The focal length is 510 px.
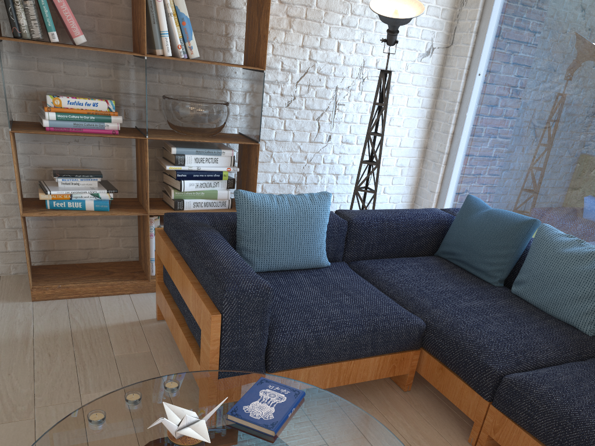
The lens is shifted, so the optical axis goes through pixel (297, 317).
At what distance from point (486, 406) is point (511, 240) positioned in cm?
107

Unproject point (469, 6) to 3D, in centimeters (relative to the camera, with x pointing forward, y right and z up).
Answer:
(352, 119, 216)

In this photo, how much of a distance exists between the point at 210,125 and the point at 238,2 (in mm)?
802

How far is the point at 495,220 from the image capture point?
111 inches

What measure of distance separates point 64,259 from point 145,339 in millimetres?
1044

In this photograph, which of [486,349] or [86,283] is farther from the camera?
[86,283]

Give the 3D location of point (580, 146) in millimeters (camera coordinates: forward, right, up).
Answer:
(2995, 1671, 1013)

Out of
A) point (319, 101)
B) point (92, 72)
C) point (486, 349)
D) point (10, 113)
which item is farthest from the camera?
point (319, 101)

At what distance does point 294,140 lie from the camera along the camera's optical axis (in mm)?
3560

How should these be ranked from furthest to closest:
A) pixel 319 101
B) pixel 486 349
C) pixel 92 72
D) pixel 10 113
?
pixel 319 101
pixel 92 72
pixel 10 113
pixel 486 349

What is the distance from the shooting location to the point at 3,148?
9.36 feet

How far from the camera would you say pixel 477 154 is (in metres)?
3.71

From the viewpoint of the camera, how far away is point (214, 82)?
3165 mm

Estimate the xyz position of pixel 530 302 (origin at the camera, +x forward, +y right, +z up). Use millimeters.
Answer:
(2583, 1187, 74)

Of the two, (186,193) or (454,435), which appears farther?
(186,193)

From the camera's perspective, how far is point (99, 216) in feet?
10.6

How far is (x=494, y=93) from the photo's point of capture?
3.51 metres

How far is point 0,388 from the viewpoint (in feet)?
7.11

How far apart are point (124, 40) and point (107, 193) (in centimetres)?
86

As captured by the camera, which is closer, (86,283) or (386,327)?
(386,327)

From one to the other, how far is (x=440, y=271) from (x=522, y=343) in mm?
813

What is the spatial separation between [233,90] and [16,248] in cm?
167

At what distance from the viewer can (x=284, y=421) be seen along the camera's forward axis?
1508 mm
